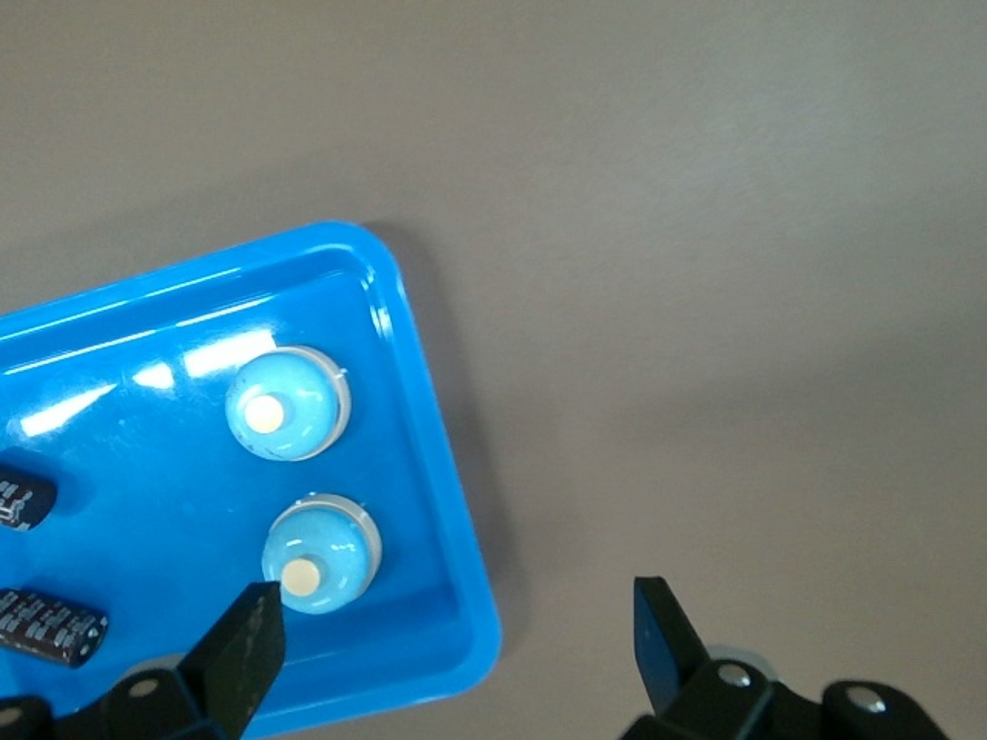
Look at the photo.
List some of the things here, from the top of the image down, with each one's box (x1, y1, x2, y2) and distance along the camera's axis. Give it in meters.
- blue plastic tray: [0, 224, 500, 737]; 0.351 m
- light blue round container: [225, 345, 350, 461]; 0.300 m
- black cylindrical battery: [0, 466, 57, 530]; 0.334 m
- light blue round container: [262, 493, 382, 615]; 0.309 m
- black cylindrical battery: [0, 589, 108, 668]; 0.333 m

